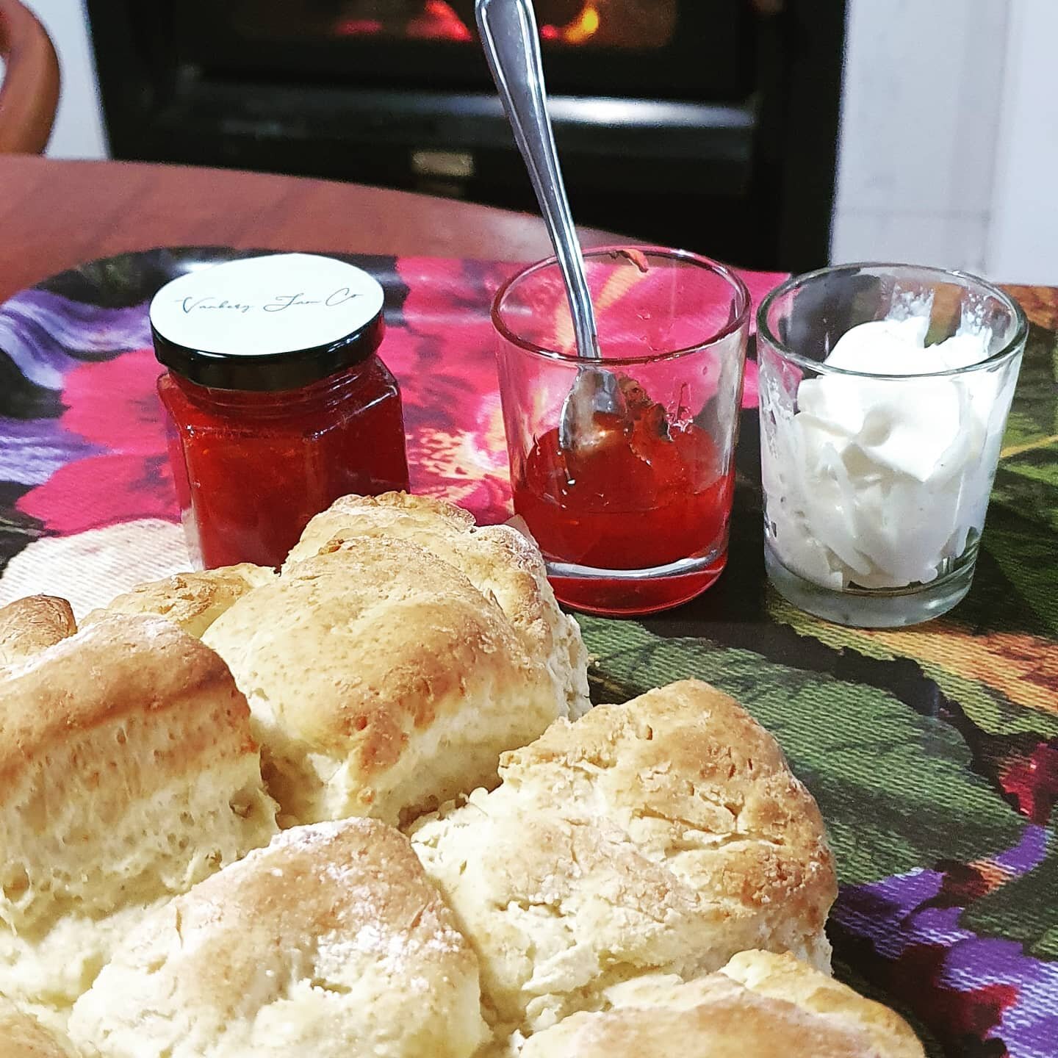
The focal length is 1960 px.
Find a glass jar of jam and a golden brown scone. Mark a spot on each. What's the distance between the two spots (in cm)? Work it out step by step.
Glass jar of jam: at (273, 400), depth ≈ 47.9 cm
Golden brown scone: at (632, 856), depth ≈ 35.2 cm
Difference in the image plane ≈ 12.1 cm
Depth difference = 47.9 - 35.2 = 12.7 cm
Straight-line distance = sqrt(difference in the image plane^2 + depth difference^2) = sqrt(12.1^2 + 12.7^2) = 17.5 cm
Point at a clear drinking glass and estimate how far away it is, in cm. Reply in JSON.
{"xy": [641, 452], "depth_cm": 49.5}
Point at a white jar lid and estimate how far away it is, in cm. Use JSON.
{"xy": [267, 322], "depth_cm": 48.6}
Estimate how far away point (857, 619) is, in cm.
49.1
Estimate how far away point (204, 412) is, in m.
0.486
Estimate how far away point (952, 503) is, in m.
0.479
